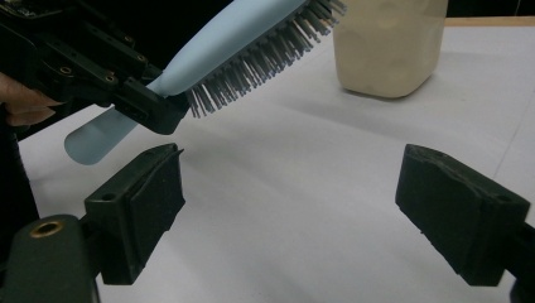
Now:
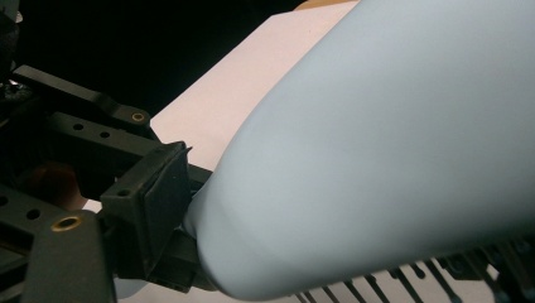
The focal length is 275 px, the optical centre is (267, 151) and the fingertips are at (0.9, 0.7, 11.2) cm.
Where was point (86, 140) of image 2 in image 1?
[99, 38]
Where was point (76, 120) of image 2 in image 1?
[93, 27]
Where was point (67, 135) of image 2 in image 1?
[89, 32]
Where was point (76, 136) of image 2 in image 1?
[94, 34]
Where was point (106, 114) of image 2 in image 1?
[110, 31]
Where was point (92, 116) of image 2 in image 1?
[103, 28]
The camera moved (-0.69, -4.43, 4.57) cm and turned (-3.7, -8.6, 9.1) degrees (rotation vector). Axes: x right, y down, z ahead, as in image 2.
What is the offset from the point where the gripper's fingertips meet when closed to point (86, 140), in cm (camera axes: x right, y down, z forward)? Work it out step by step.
Same point in image 1: (99, 38)
Lens distortion: small
Without the rotation = (99, 38) rotated by (3.7, 8.6, -9.1) degrees = (132, 50)
Parallax in y = 50 − 140 = -90 px
Pixels from centre = 50 − 151 = -101 px
Depth = (focal length × move down − pixels from centre × move ahead) / parallax = (275 × (-4.43) − (-101) × 4.57) / (-90) = (-1218.25 − (-461.57)) / (-90) = -756.68 / (-90) = 8.4 cm
Right of the camera = (x − centre x) × depth / focal length = (86 − 267) × 8.4 / 275 = -5.5 cm
Down from the camera = (y − centre y) × depth / focal length = (140 − 151) × 8.4 / 275 = -0.3 cm
From the fingertips = (right, down, depth) − fingertips = (-5.5, -0.3, 8.4) − (0.9, 0.7, 11.2) = (-6.4, -1.0, -2.8) cm
Between the fingers? no
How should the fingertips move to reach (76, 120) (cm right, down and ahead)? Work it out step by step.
Same point in image 1: (93, 27)
Lens distortion: small
Without the rotation = (93, 27) rotated by (3.7, 8.6, -9.1) degrees = (125, 41)
Parallax in y = 41 − 120 = -79 px
Pixels from centre = 41 − 151 = -110 px
Depth = (focal length × move down − pixels from centre × move ahead) / parallax = (275 × (-4.43) − (-110) × 4.57) / (-79) = (-1218.25 − (-502.7)) / (-79) = -715.55 / (-79) = 9.1 cm
Right of the camera = (x − centre x) × depth / focal length = (76 − 267) × 9.1 / 275 = -6.3 cm
Down from the camera = (y − centre y) × depth / focal length = (120 − 151) × 9.1 / 275 = -1.0 cm
From the fingertips = (right, down, depth) − fingertips = (-6.3, -1.0, 9.1) − (0.9, 0.7, 11.2) = (-7.2, -1.7, -2.1) cm
Between the fingers? no
